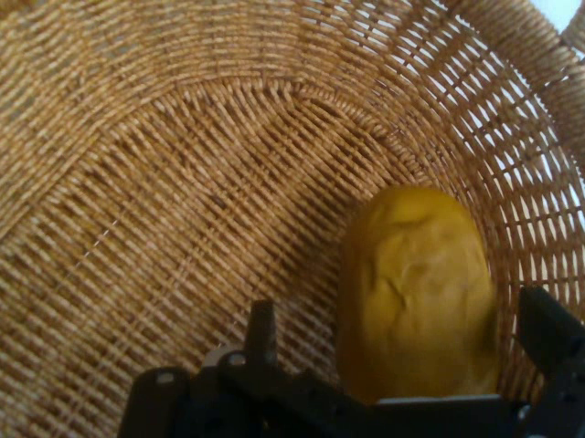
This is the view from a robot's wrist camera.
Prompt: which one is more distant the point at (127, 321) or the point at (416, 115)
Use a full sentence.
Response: Of the point at (127, 321) and the point at (416, 115), the more distant from the viewpoint is the point at (416, 115).

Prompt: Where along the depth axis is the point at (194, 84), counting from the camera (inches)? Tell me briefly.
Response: The depth of the point at (194, 84) is 9.6 inches.

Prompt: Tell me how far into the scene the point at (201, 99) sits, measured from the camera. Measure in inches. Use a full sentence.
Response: In camera coordinates, the point at (201, 99) has a depth of 9.6 inches.

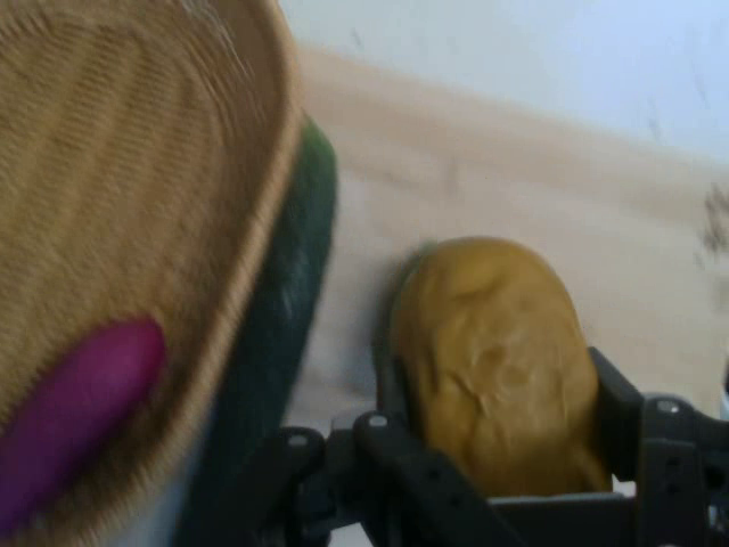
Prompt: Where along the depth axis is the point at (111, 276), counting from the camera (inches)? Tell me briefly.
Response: The depth of the point at (111, 276) is 14.2 inches.

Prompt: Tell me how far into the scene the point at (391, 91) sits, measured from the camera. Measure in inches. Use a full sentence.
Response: In camera coordinates, the point at (391, 91) has a depth of 15.7 inches.

